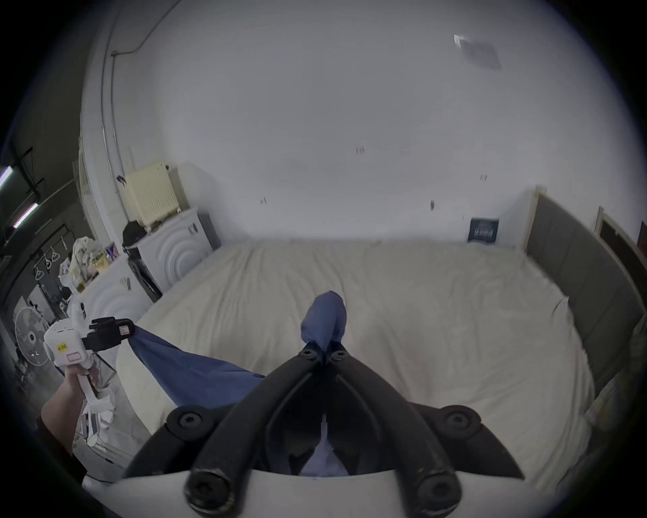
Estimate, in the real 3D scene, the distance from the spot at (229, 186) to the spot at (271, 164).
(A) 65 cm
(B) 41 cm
(B) 41 cm
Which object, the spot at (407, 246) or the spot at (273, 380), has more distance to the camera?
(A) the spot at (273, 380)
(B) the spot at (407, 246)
(B) the spot at (407, 246)
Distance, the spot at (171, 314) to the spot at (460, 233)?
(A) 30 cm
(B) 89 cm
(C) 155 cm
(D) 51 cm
(C) 155 cm
